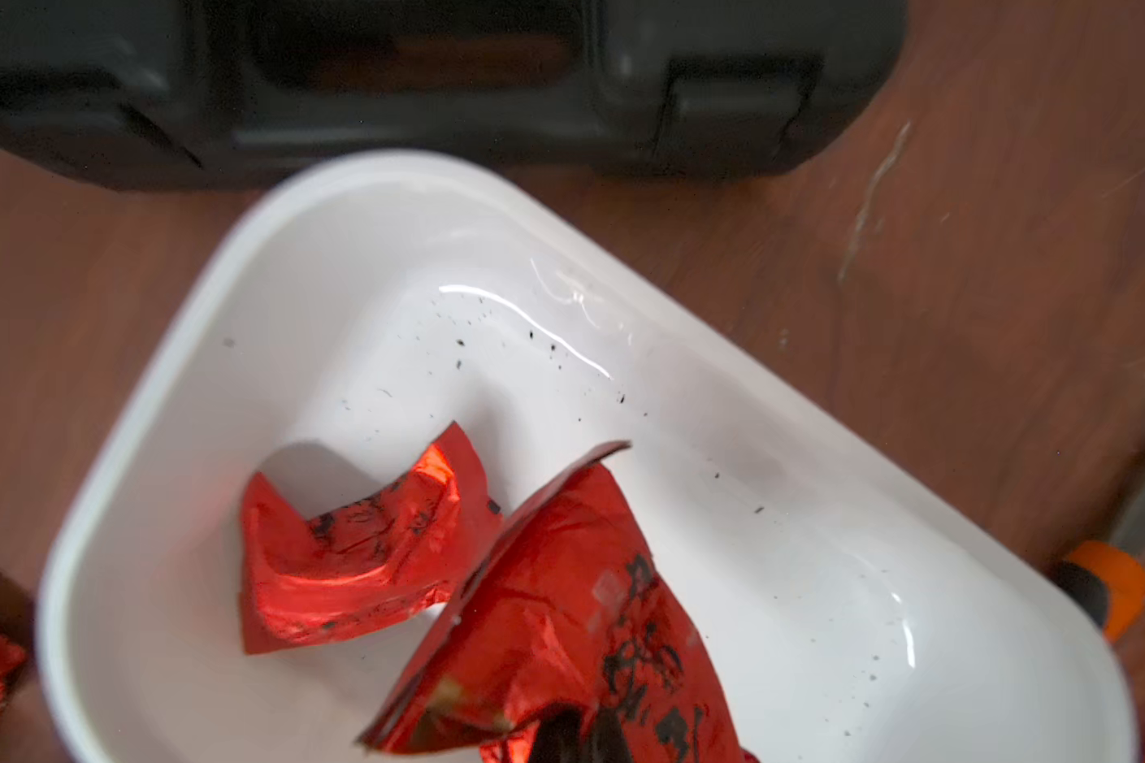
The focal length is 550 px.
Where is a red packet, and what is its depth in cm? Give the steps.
Pixel: (344, 573)
Endpoints: (245, 571), (498, 505)
Size in the image = √((498 − 245)² + (571 − 505)²) = 261 px
Actual size ≈ 7.4 cm
Distance = focal length × actual size ÷ size in the image = 550 × 7.4 ÷ 261 = 15.6 cm
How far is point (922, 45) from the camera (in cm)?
17.4
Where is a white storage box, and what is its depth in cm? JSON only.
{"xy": [925, 684], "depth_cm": 19.3}
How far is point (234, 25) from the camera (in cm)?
12.7
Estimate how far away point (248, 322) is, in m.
0.133
